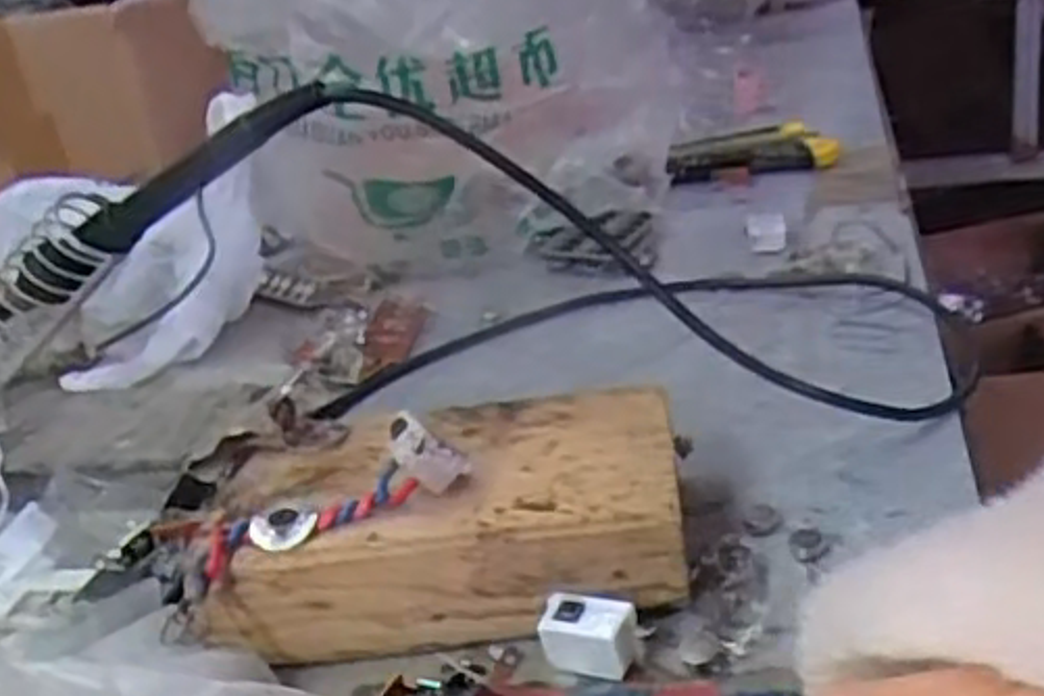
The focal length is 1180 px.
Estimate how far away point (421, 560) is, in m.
0.348
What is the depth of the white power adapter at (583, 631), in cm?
32.8
